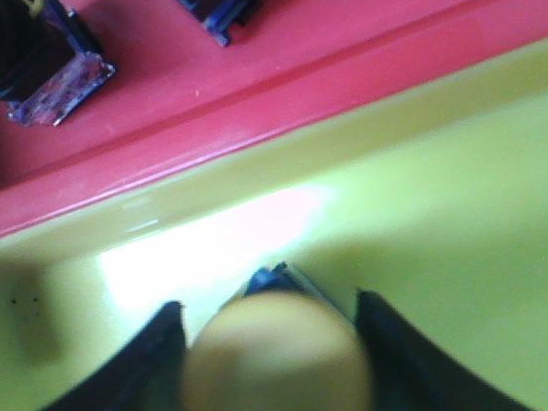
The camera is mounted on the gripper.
Query: From this vantage point, how far off is the yellow tray at column 468, row 232?
Result: 161 mm.
Query: Find the distance between the yellow button at column 276, row 376 and the camera.
Result: 90 mm.
Query: Ranking the spot at column 538, row 304 and the spot at column 62, row 410 by distance from the camera, which comes out farther?
Result: The spot at column 538, row 304.
Query: How far is the spot at column 163, row 260 from me, looking through this camera?
Result: 178 mm.
Query: Is the spot at column 342, row 396 or the spot at column 294, row 3 the nearer one?
Result: The spot at column 342, row 396.
Query: For this image, determine the depth of the spot at column 40, row 263.
Result: 178 mm.
Query: What's the 3D distance the yellow button at column 276, row 376 to the yellow tray at column 468, row 232?
Result: 97 mm.
